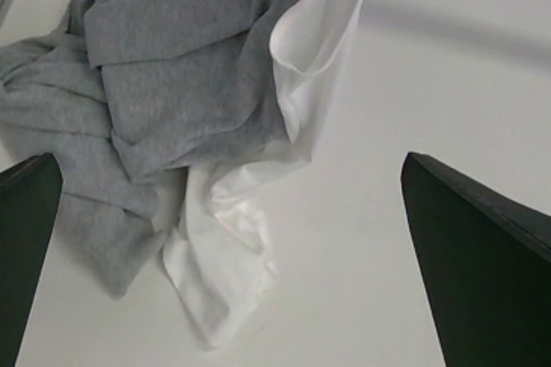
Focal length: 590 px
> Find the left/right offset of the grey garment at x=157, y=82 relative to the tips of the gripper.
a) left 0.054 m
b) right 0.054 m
a
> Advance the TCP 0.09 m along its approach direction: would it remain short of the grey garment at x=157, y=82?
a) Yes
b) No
a
